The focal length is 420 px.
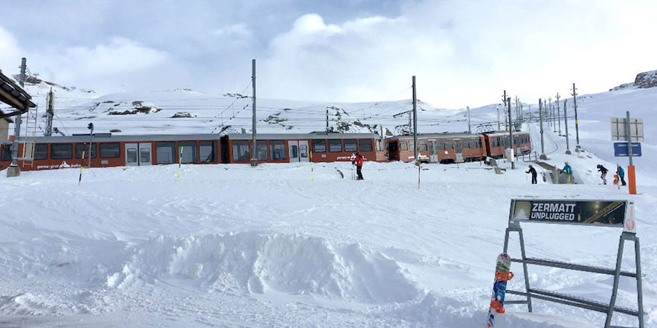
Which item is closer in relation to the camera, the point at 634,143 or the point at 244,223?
the point at 244,223

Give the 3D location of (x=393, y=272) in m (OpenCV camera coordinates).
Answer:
(0.96, 1.61, 6.25)

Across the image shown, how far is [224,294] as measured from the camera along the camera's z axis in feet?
19.3

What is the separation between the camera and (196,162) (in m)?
27.5

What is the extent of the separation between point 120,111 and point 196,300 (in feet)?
264

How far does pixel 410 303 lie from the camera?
5.23m

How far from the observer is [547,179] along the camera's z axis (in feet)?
110

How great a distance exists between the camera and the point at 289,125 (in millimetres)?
72750

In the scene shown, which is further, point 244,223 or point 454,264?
point 244,223

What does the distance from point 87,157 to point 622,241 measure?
28.0 meters

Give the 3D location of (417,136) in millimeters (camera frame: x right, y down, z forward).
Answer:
(7543, -2309, 35781)

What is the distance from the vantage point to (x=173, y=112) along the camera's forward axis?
7825 cm

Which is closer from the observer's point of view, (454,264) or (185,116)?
(454,264)

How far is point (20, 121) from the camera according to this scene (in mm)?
22953

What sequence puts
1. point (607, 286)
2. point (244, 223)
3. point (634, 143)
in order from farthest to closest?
point (634, 143) → point (244, 223) → point (607, 286)

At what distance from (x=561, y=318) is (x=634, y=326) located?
0.85 metres

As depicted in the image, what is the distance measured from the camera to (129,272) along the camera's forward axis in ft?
21.8

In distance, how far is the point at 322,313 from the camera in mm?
5094

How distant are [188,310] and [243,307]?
663 millimetres

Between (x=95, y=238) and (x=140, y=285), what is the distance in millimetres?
3168

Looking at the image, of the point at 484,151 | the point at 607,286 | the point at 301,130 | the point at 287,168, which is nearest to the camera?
the point at 607,286

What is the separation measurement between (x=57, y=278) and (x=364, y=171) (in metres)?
19.6

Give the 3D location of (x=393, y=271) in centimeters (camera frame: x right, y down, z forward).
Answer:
(96, 160, 629)
